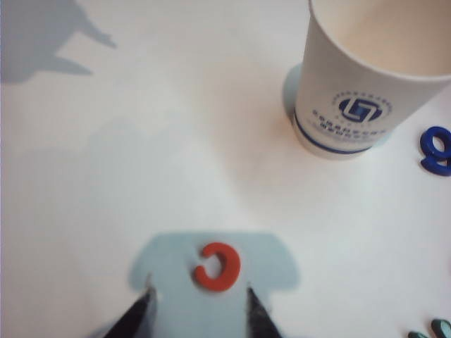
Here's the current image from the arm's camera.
Straight-line range from the fingertips to the paper cup at (366, 78): 0.10 meters.
